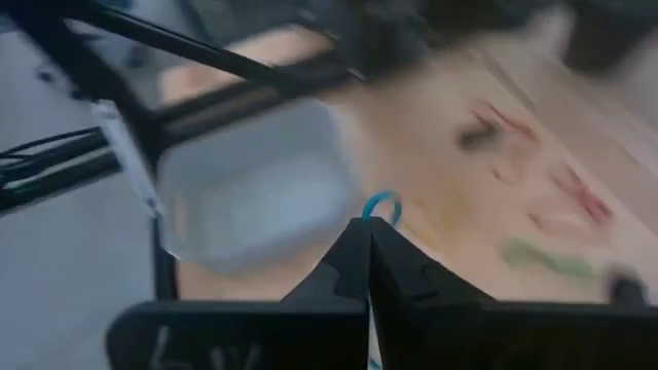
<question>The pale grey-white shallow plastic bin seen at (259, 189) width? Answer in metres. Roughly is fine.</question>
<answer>0.15 metres</answer>
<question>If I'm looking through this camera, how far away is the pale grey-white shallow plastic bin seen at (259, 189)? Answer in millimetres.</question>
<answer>421 millimetres</answer>
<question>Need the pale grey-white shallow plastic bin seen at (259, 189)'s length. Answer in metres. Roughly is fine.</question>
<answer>0.22 metres</answer>
